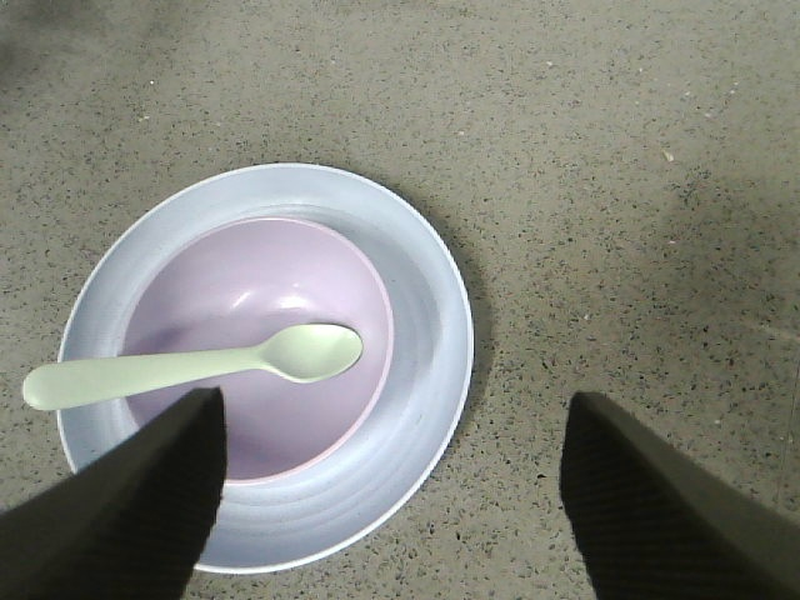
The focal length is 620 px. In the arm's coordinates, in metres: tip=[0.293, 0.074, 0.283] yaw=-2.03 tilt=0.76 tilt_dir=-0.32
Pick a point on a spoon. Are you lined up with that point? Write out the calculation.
Spoon: at (313, 353)
Going straight down, the gripper lands at: (442, 488)
Error right in the picture ≈ -0.068 m
Error up in the picture ≈ 0.068 m
Picture right, in the arm's axes = (cos(yaw), sin(yaw)) = (cos(-2.03), sin(-2.03)) = (-0.443, -0.896)
Picture up, in the arm's axes = (-sin(yaw), cos(yaw)) = (0.896, -0.443)
Move = error right × picture right + error up × picture up = -0.068 × (-0.443, -0.896) + 0.068 × (0.896, -0.443) = (0.091, 0.031) m
Goal = tip + move = (0.293, 0.074) + (0.091, 0.031) = (0.384, 0.105) m
Length of the move = √(0.091² + 0.031²) = 0.096 m
Lined up (within 0.02 m)? 0.096 ≥ 0.02, so no
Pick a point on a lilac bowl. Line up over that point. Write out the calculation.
Lilac bowl: at (254, 278)
Going straight down, the gripper lands at: (442, 488)
Error right in the picture ≈ -0.104 m
Error up in the picture ≈ 0.111 m
Picture right, in the arm's axes = (cos(yaw), sin(yaw)) = (cos(-2.03), sin(-2.03)) = (-0.443, -0.896)
Picture up, in the arm's axes = (-sin(yaw), cos(yaw)) = (0.896, -0.443)
Move = error right × picture right + error up × picture up = -0.104 × (-0.443, -0.896) + 0.111 × (0.896, -0.443) = (0.146, 0.044) m
Goal = tip + move = (0.293, 0.074) + (0.146, 0.044) = (0.439, 0.118) m
Length of the move = √(0.146² + 0.044²) = 0.152 m
Lined up before moving (within 0.02 m)? 0.152 ≥ 0.02, so no
